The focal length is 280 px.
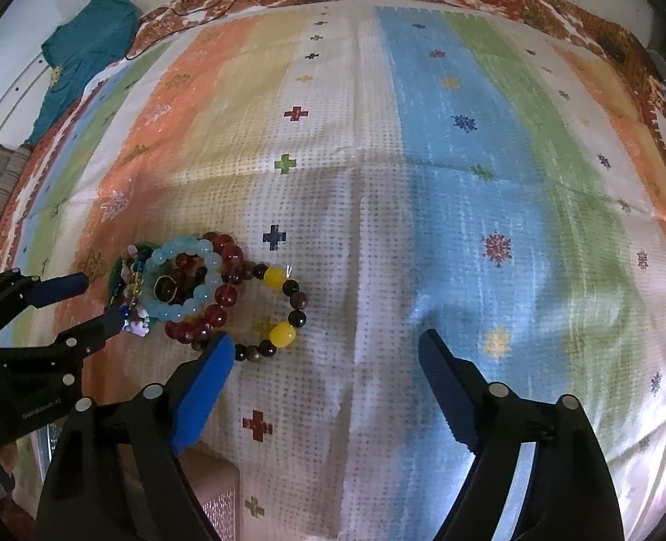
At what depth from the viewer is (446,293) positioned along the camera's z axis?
0.148 meters

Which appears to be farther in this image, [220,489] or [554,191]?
[554,191]

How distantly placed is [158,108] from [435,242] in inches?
13.62

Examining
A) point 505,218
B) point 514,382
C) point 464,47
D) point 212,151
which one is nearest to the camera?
point 514,382

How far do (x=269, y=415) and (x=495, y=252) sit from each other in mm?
166

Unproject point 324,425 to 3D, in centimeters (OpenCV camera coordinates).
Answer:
(-0.4, 8.2, 13.0)

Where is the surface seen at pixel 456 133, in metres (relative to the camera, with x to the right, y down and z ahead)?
(0.098, -0.108, 0.184)

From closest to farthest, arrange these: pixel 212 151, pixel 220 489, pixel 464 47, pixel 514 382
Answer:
pixel 220 489 → pixel 514 382 → pixel 212 151 → pixel 464 47

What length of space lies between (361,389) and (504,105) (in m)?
0.276

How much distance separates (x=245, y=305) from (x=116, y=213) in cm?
18.1

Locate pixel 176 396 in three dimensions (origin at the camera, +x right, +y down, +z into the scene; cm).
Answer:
(-5.0, 4.0, 7.1)

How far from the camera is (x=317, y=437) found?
0.419 ft

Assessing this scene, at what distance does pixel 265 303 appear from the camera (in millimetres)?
158

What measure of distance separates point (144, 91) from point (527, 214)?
1.614 feet

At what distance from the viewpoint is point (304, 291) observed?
0.156m

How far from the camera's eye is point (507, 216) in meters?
0.158

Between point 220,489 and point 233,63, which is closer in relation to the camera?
point 220,489

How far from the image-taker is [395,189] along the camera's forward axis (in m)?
0.169

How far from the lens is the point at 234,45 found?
0.278 m

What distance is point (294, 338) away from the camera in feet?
0.475

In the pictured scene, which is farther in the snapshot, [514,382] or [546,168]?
[546,168]

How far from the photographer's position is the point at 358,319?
149 mm

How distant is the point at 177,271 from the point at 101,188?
0.604 feet
